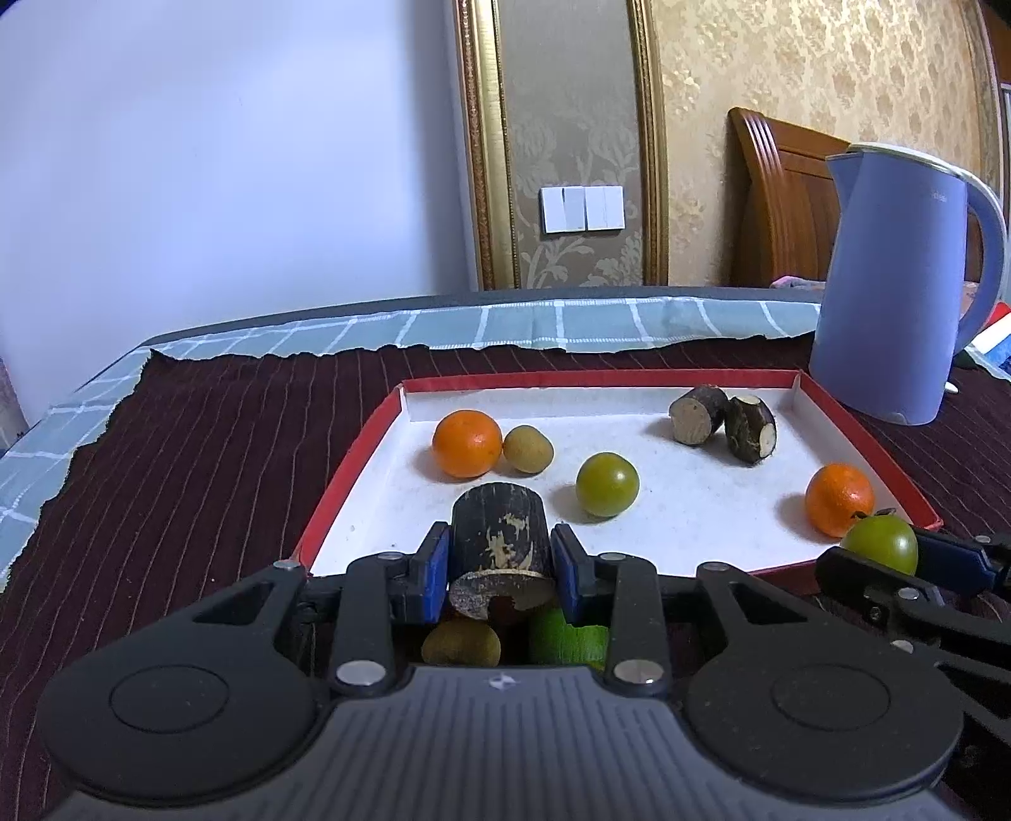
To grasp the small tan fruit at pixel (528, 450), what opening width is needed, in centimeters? 3.1 centimeters
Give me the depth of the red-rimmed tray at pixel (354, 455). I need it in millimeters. 265 millimeters
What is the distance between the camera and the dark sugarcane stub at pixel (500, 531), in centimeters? 13.5 centimeters
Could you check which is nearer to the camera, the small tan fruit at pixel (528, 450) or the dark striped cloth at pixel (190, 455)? the small tan fruit
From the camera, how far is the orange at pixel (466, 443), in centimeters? 27.6 centimeters
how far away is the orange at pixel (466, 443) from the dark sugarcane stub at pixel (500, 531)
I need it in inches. 5.6 inches
